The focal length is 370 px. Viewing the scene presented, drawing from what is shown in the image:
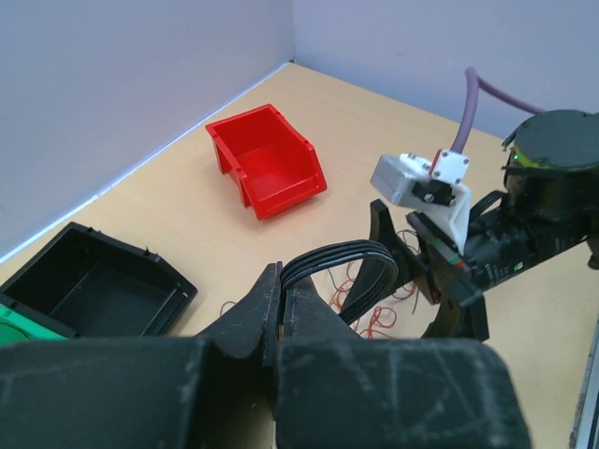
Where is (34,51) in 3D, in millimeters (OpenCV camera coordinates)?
(-326, -216, 441)

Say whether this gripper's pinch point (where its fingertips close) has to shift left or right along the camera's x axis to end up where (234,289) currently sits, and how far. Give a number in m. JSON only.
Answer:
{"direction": "left", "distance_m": 0.085}

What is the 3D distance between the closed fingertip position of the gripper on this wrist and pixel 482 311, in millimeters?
157

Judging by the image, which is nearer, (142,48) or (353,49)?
(142,48)

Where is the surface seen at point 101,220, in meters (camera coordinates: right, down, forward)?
(-0.312, -0.015, 0.565)

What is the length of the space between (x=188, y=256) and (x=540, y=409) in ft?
1.54

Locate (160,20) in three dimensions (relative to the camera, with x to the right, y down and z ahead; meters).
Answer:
(-0.216, -0.320, 0.553)

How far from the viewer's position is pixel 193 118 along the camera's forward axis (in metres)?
0.70

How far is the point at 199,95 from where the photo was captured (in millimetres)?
690

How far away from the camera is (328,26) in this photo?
0.78 m

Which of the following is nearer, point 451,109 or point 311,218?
point 311,218

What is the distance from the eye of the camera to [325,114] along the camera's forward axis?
2.394 ft

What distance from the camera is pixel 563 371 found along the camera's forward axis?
420mm

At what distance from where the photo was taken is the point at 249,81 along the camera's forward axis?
2.583 feet

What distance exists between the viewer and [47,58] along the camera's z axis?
1.492ft

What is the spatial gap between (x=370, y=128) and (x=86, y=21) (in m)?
0.48

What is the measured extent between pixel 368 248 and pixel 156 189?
0.56m

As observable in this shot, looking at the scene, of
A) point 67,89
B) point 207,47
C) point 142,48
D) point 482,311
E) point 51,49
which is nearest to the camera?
point 482,311

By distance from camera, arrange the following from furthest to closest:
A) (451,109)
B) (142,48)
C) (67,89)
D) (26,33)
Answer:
(451,109) > (142,48) > (67,89) > (26,33)

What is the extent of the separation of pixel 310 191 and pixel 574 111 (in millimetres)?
354

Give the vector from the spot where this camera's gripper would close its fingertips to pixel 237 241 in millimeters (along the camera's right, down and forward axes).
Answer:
(-89, 1, 390)

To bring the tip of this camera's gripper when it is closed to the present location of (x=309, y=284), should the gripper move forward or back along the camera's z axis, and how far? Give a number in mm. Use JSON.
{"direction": "back", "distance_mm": 36}

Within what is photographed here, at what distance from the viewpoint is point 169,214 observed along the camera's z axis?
0.57 meters

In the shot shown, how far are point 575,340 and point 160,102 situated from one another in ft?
2.30

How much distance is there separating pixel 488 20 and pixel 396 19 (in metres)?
0.16

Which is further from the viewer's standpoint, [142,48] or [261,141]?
[261,141]

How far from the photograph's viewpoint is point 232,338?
0.242 feet
